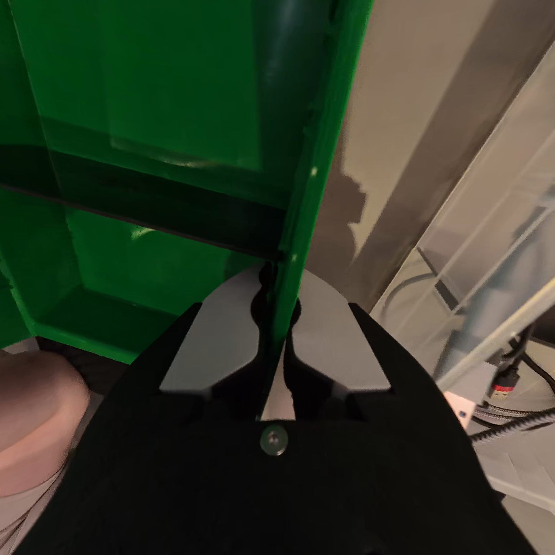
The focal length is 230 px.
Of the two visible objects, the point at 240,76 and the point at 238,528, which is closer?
the point at 238,528

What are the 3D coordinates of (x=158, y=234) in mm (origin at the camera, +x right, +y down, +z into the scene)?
(-95, -34, 185)

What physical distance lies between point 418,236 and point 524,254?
3.45 inches

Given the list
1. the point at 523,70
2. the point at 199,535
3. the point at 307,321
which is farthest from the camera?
the point at 523,70

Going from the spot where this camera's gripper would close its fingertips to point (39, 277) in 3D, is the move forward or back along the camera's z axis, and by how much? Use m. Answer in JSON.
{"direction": "forward", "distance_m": 0.042}

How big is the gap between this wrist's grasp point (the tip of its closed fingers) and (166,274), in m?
0.11

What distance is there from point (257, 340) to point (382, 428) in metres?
0.04

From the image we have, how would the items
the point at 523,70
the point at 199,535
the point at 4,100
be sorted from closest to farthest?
the point at 199,535, the point at 523,70, the point at 4,100

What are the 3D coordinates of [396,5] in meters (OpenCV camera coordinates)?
(0.055, -0.125, 0.107)

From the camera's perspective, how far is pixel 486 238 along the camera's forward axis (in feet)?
0.30

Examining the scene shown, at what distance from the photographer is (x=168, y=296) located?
21.2 cm

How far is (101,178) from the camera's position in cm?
14.4

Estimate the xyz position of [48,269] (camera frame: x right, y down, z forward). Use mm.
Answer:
(-188, -6, 191)

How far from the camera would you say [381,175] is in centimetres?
14.1

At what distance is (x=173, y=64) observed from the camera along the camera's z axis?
0.428 feet

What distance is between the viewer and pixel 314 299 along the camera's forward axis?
3.86 inches

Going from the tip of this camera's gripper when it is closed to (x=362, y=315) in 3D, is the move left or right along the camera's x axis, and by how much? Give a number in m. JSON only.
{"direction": "right", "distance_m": 0.034}

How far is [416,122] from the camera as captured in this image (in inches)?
4.95

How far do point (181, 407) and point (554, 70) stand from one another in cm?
20.4

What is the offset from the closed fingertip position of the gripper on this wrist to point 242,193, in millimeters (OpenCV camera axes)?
(-22, -49, 9)

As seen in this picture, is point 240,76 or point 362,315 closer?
point 362,315

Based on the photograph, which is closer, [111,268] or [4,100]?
[4,100]

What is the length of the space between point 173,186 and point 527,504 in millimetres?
500

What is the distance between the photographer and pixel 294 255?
0.07 metres

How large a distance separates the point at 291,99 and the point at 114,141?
4.76 inches

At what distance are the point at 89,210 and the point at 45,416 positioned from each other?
29.7 cm

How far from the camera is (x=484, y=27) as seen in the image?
10.5 centimetres
